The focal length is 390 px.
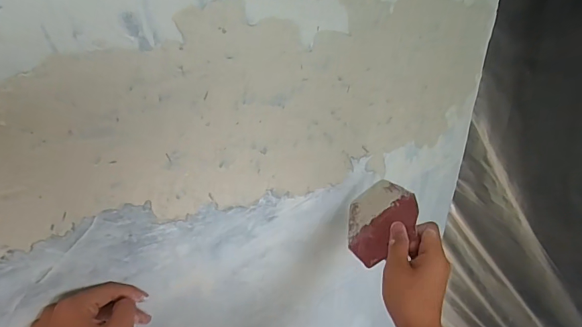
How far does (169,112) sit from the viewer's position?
34.4 centimetres

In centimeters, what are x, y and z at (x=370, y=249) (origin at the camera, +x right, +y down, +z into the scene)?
(9.3, 10.1, 45.0)

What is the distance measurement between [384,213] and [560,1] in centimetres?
43.6

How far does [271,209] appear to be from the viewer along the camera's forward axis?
46.5cm

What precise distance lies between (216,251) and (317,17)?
27.8 centimetres

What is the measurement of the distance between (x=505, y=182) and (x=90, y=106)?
78.7 centimetres

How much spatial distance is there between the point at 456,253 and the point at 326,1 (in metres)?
0.975

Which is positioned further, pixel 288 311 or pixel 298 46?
pixel 288 311

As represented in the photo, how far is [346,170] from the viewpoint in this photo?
50.9 centimetres

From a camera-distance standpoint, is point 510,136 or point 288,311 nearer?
point 288,311

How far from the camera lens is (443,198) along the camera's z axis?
684 mm

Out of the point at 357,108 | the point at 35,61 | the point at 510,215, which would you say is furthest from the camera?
the point at 510,215

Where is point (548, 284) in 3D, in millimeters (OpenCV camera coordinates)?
(582, 273, 865)

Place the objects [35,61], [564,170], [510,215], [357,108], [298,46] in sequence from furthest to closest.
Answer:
1. [510,215]
2. [564,170]
3. [357,108]
4. [298,46]
5. [35,61]

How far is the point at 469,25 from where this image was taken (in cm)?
51.4

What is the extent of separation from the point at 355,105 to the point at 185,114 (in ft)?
0.683

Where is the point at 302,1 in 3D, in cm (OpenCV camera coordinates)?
(1.1, -15.4, 36.9)

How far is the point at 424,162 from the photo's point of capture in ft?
1.965

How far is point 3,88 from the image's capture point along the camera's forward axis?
0.270 meters

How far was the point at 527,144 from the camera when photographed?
71.8 cm

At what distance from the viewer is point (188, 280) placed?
1.449ft

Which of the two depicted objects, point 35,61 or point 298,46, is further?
point 298,46

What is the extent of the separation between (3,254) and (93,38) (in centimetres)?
19.1
